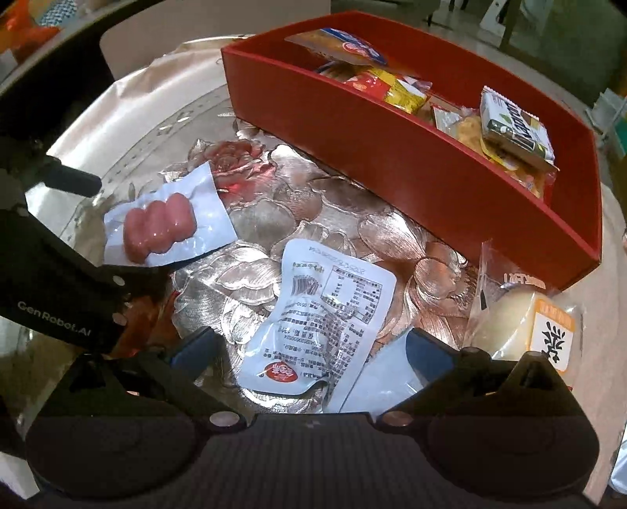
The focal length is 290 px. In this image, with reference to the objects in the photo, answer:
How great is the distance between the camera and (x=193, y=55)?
274 mm

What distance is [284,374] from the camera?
0.136 m

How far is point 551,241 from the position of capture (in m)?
0.107

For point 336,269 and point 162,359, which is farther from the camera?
point 336,269

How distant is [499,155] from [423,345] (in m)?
0.136

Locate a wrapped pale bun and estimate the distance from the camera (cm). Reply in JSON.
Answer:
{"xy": [517, 321], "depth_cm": 11.0}

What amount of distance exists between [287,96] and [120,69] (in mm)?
272

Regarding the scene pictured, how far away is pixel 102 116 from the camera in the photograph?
0.233 metres

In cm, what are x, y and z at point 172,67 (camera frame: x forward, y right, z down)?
(26.2, -17.0, -23.9)

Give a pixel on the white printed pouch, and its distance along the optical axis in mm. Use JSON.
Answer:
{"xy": [325, 309], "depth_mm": 148}

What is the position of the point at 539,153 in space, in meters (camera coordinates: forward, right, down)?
(0.136, 0.146, -0.072)

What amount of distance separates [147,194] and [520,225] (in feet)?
0.787

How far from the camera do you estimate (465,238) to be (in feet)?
0.502

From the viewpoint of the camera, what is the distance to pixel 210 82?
26.1 centimetres

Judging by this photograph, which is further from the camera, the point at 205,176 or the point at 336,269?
the point at 205,176

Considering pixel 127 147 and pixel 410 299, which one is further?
pixel 127 147

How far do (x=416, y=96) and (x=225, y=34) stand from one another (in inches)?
14.38

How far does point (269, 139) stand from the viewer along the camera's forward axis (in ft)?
0.689

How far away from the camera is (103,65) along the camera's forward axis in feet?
0.720
